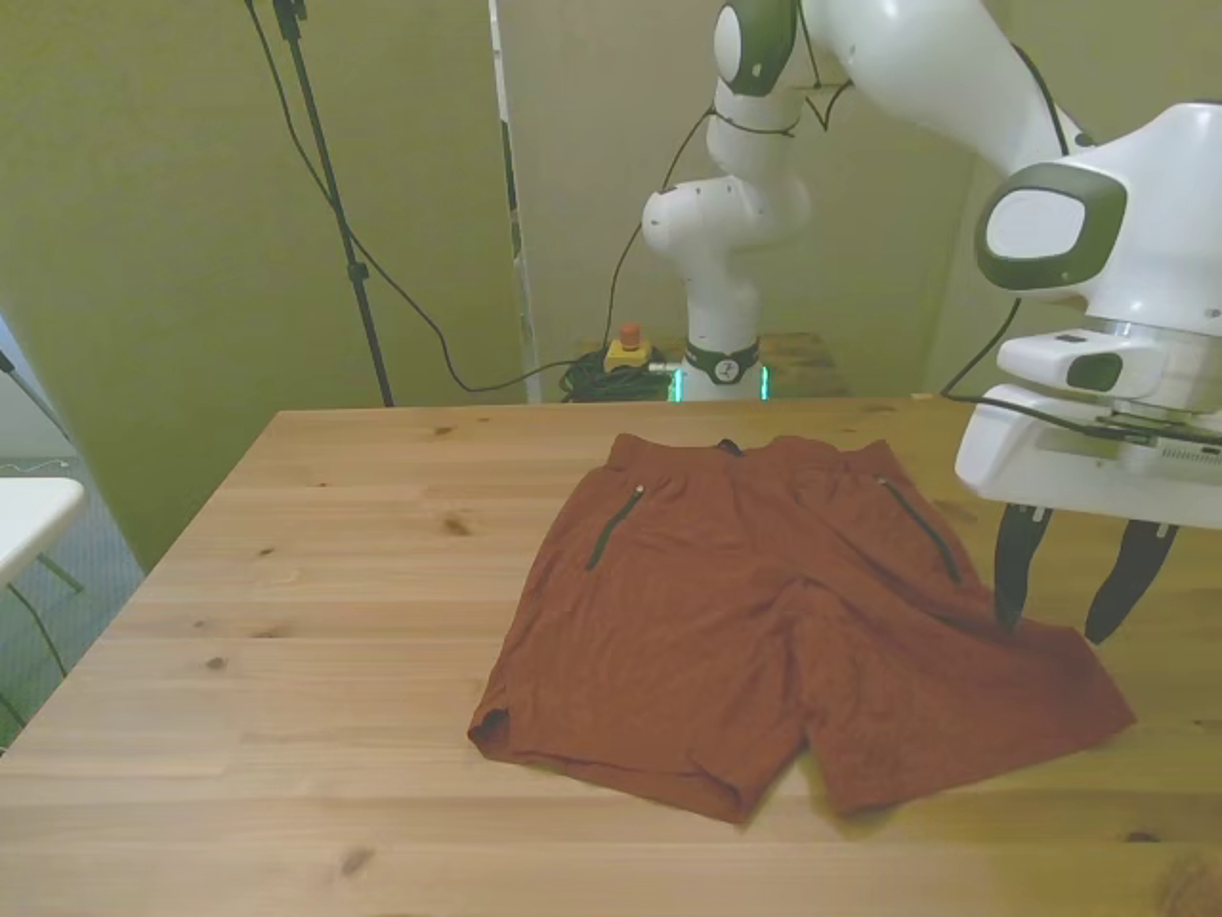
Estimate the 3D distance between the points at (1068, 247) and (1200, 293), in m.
0.076
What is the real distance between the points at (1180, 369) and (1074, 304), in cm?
12.0
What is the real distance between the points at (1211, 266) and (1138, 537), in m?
0.186
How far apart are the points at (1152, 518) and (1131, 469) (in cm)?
5.4
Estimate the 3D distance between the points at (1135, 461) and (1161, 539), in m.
0.069
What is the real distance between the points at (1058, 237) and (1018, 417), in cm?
12.1
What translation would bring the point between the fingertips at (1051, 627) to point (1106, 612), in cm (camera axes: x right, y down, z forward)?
3.7, -1.2, -0.5
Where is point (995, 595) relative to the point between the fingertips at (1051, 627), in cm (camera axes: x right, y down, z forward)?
-4.0, -2.3, 0.0
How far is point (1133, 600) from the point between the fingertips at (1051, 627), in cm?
5.5
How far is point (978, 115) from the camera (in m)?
0.629
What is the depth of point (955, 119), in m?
0.635
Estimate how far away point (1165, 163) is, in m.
0.442
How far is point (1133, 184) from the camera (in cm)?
45.8
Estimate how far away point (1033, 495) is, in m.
0.488
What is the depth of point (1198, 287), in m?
0.435
